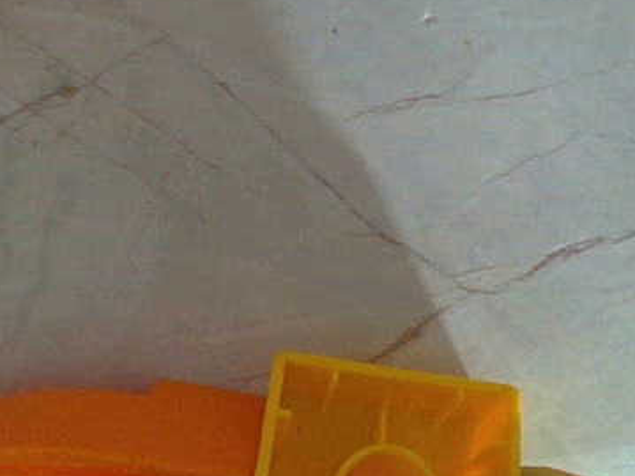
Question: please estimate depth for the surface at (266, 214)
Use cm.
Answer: 9.0 cm.

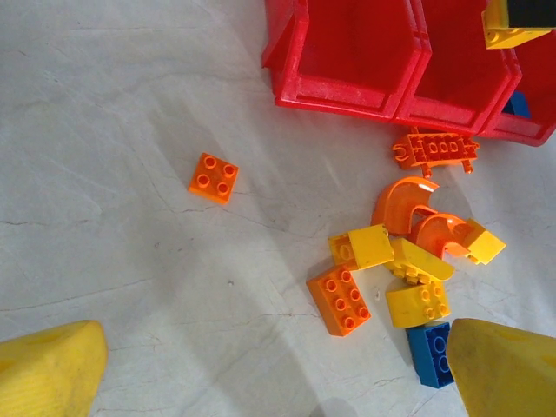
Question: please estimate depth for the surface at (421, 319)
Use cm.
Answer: 29.4 cm.

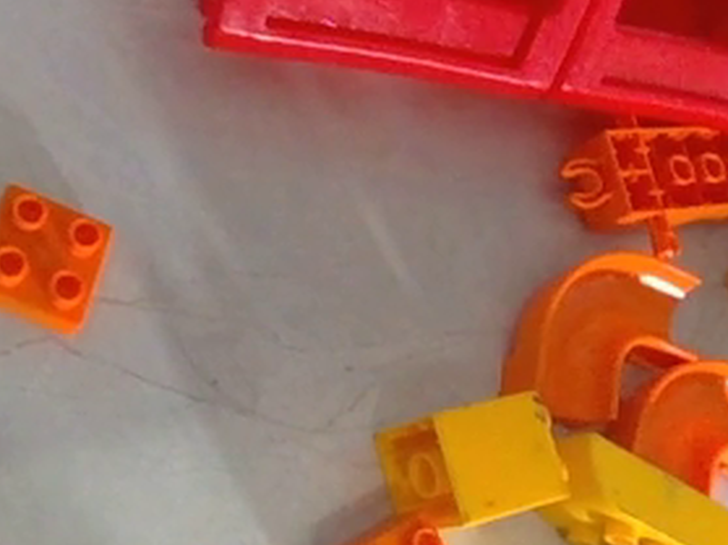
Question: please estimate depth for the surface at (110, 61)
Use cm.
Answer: 30.4 cm.

